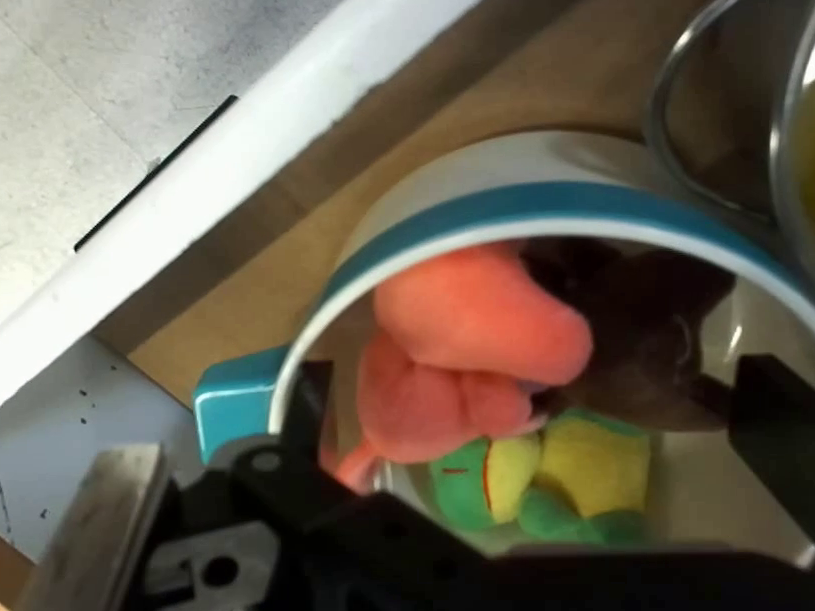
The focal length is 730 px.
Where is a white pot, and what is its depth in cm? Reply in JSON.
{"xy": [568, 201], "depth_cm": 13.4}
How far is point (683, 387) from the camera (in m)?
0.163
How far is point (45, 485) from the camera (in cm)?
19.5
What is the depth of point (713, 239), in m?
0.131
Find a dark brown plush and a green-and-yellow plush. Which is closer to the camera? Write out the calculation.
Dark brown plush: pixel (638, 344), depth ≈ 16.1 cm
Green-and-yellow plush: pixel (591, 464), depth ≈ 20.3 cm
Comparison: 16.1 < 20.3
Closer to the camera: dark brown plush
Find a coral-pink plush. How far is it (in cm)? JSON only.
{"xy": [478, 318], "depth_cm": 15.0}
